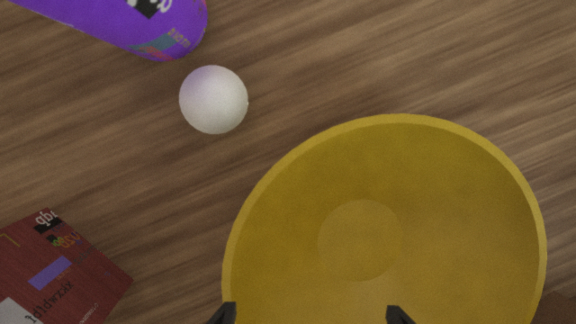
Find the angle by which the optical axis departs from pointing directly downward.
~11°
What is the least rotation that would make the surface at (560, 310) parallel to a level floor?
~90°
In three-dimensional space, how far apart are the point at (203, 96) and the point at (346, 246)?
~13.3 centimetres
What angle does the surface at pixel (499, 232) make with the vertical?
~43°
